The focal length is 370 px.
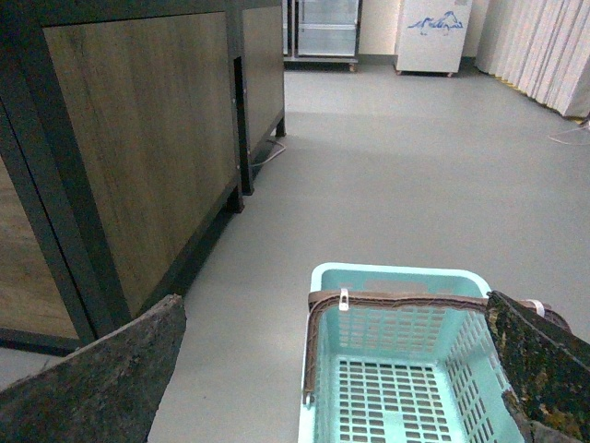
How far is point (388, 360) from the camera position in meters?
0.681

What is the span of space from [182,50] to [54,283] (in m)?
0.489

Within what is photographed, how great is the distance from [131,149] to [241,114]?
61.3cm

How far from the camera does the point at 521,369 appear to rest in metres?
0.086

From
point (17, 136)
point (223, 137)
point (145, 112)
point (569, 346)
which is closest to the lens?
point (569, 346)

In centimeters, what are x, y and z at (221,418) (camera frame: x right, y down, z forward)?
(-12.1, 31.9, 60.7)

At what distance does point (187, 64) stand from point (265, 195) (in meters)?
0.602

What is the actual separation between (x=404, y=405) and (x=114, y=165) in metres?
0.595

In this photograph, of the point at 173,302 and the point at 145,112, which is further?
the point at 145,112

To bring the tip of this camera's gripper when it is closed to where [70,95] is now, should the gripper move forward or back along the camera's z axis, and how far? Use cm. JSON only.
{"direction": "forward", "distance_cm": 33.6}

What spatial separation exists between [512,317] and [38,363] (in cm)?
79.5

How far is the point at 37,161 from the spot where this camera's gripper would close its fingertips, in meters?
0.466

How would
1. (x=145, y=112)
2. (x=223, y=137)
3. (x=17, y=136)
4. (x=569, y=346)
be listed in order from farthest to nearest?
(x=223, y=137) > (x=145, y=112) > (x=17, y=136) > (x=569, y=346)

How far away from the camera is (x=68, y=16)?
42.6 cm

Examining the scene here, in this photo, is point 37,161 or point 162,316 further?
point 37,161

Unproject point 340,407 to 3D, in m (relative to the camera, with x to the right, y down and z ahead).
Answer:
(0.077, 0.303, 0.613)

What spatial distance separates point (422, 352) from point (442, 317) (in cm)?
9.3

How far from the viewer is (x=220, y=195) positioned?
3.253 feet

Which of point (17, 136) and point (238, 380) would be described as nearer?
point (17, 136)

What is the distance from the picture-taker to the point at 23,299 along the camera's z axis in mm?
593

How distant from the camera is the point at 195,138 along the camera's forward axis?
0.811 meters

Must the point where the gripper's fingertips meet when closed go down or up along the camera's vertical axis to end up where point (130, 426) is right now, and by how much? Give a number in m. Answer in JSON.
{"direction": "down", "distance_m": 0.023}

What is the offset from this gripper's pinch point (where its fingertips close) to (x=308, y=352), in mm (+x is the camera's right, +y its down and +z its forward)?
(5, 124, 315)

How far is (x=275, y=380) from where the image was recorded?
0.654m

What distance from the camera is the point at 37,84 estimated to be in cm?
39.1

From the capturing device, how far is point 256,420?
0.597 metres

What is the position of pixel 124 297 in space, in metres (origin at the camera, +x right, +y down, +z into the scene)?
(-0.270, 0.113, 0.582)
